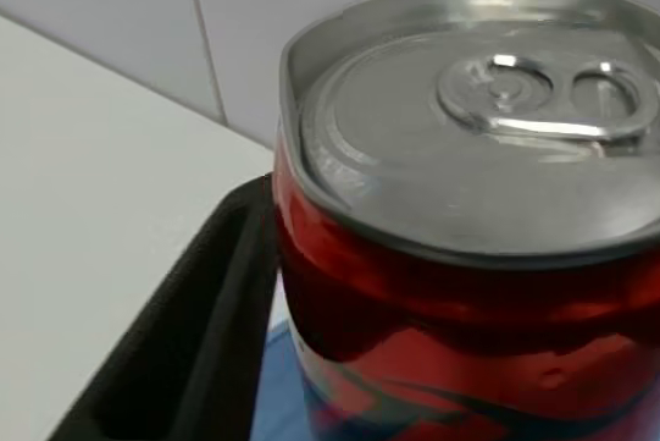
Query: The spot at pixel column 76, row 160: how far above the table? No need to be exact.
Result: roughly 0 cm
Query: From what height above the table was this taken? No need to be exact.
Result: roughly 22 cm
